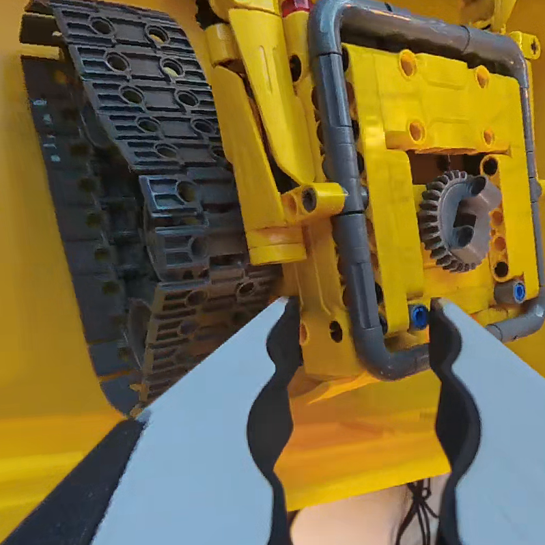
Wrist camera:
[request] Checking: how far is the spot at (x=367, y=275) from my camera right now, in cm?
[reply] Approximately 13.3 centimeters.
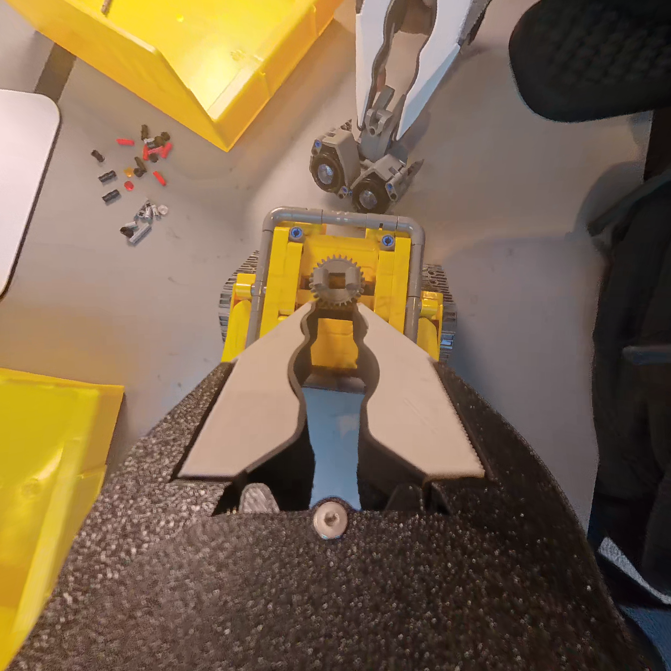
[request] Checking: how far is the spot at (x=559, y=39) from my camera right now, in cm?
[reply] Approximately 26.6 centimeters.
